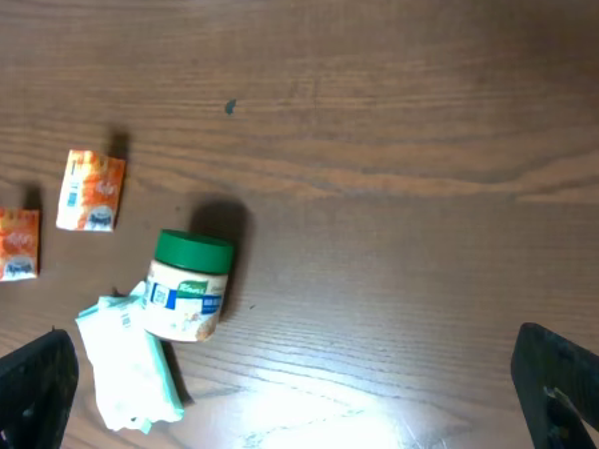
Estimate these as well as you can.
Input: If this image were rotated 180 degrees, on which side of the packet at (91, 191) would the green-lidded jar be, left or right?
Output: left
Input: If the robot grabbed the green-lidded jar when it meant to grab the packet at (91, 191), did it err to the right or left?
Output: right
